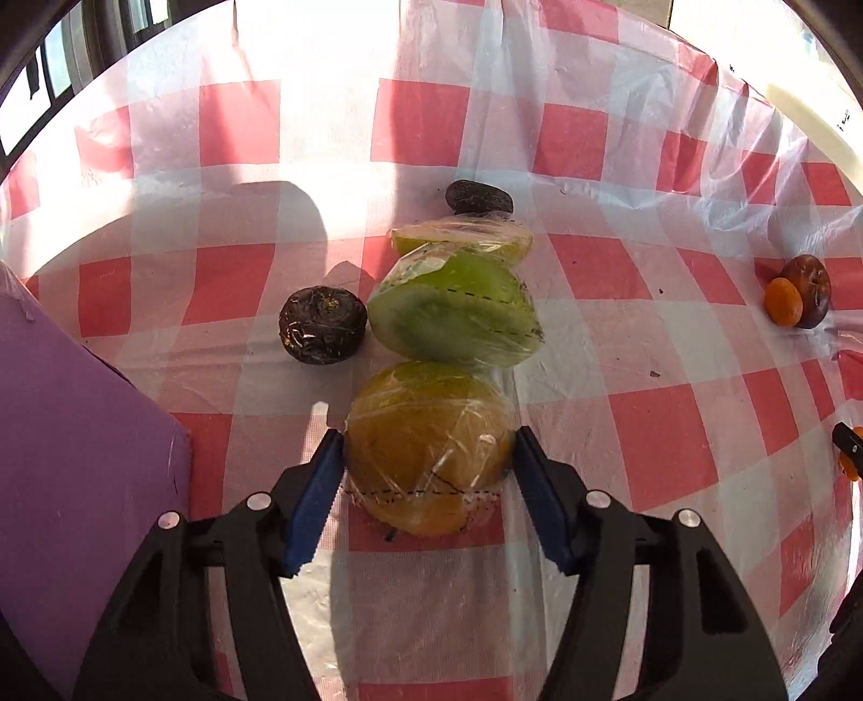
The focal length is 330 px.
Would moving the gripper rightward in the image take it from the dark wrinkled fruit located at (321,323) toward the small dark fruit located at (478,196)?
yes

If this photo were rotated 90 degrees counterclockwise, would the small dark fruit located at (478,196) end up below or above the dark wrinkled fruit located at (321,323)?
above

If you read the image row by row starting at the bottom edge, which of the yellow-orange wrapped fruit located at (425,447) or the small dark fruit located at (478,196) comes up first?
the yellow-orange wrapped fruit

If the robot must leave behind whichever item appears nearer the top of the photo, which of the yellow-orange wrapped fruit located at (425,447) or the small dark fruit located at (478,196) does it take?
the yellow-orange wrapped fruit

